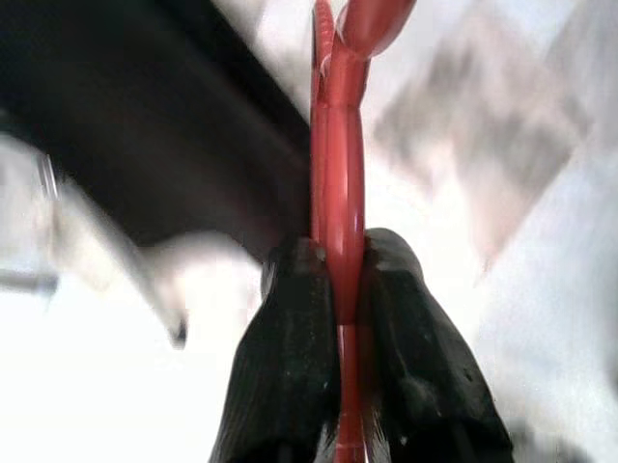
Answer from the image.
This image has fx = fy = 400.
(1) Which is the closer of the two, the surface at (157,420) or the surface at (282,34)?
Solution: The surface at (157,420)
